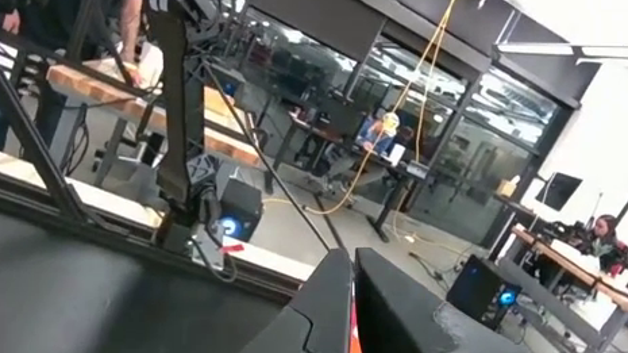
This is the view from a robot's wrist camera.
From the camera's point of view, how much farther is the surface at (300, 127) than the surface at (508, 327)?
0.99 m, approximately.

Can you tell me whether the surface at (43, 171) or the surface at (558, 107) is closer to the camera?
The surface at (43, 171) is in front.

distance from camera to the surface at (616, 177)?
4.08 m or so.

Is the surface at (446, 192) nearer the camera than the surface at (8, 227), or is it the reverse?
The nearer one is the surface at (8, 227).

In three-dimensional space, how far apart are the surface at (616, 177) and the surface at (508, 327)?
About 1.84 m, straight-line.

what is distance between the surface at (43, 171) and the surface at (446, 192)
About 4.66 m.

Not the pixel distance, the real one: how far is the surface at (558, 107) from the surface at (8, 227)?
~5.20 m

